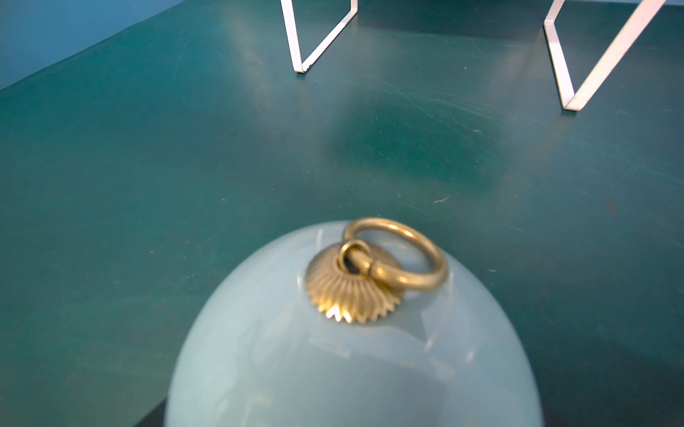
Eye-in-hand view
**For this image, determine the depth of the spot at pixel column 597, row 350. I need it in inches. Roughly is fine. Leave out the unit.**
5

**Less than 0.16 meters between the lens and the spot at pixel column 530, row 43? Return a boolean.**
false

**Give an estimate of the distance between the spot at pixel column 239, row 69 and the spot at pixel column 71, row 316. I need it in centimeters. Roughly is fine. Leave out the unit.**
31

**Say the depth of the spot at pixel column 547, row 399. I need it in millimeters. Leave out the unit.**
114

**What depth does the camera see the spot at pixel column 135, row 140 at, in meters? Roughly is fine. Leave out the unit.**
0.25

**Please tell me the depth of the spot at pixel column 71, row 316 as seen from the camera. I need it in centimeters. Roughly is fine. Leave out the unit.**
15

